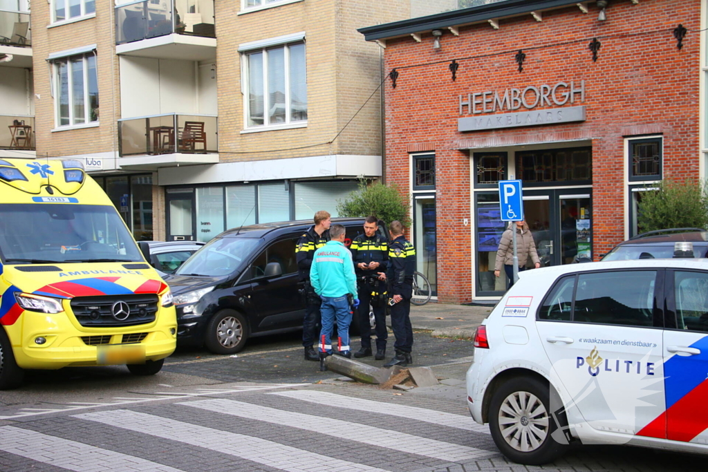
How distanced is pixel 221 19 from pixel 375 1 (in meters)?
4.47

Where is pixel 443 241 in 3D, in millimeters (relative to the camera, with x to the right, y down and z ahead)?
(1951, 121, 17406)

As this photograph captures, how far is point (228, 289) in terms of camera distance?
11.6 m

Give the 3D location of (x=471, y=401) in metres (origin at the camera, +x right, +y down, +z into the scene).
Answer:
(0.92, 1.30, 6.29)

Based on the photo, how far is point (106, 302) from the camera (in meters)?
8.91

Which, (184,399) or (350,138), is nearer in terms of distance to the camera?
(184,399)

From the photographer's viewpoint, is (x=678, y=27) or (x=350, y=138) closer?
(x=678, y=27)

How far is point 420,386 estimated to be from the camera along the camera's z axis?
9180mm

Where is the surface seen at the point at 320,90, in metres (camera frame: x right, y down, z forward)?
(-0.80, -3.48, 19.14)

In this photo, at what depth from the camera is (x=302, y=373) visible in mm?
10289

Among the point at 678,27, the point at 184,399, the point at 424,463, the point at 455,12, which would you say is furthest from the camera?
the point at 455,12

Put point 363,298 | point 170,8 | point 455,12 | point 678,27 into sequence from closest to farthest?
1. point 363,298
2. point 678,27
3. point 455,12
4. point 170,8

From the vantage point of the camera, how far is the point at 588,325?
574 centimetres

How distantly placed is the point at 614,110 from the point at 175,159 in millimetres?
11571

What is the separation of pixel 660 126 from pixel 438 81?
4.91 metres

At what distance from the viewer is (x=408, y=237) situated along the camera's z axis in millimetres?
18234

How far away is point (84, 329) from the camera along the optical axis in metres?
8.74

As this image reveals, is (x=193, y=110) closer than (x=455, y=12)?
No

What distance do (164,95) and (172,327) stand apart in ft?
51.6

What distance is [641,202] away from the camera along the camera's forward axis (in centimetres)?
1421

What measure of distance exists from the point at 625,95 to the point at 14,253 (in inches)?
428

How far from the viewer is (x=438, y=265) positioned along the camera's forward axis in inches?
692

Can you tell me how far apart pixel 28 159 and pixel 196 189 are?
12501mm
